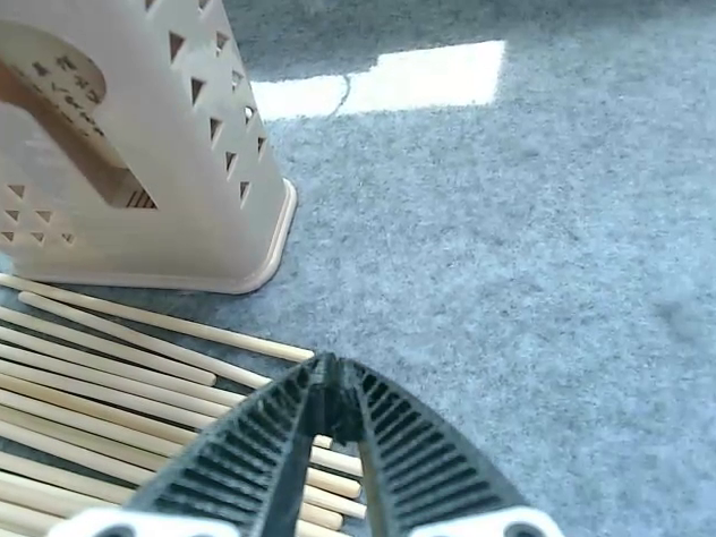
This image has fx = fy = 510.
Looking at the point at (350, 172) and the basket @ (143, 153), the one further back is the point at (350, 172).
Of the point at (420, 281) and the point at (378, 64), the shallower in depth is the point at (420, 281).
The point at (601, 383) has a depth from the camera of 18.9cm.
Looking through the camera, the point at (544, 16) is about 33.0cm away.
